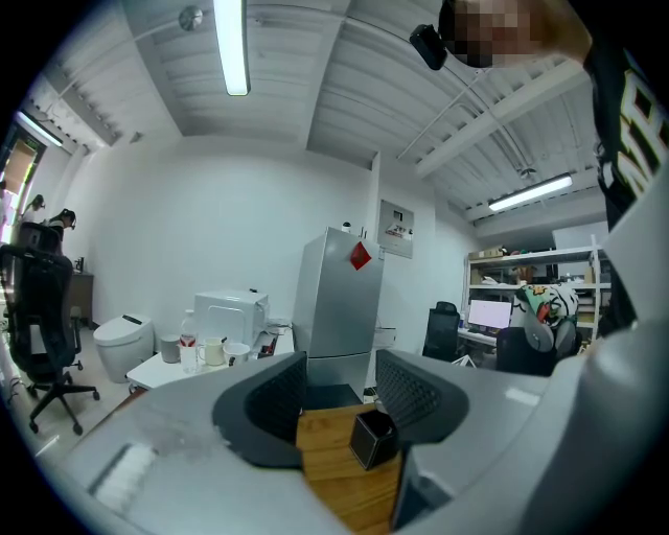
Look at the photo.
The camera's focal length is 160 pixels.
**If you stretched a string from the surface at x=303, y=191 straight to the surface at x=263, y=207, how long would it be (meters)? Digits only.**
0.44

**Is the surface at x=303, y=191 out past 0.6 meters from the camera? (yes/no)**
Yes

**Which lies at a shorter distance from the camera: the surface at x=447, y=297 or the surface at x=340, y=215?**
surface at x=340, y=215

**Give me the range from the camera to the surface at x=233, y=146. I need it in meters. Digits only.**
1.33

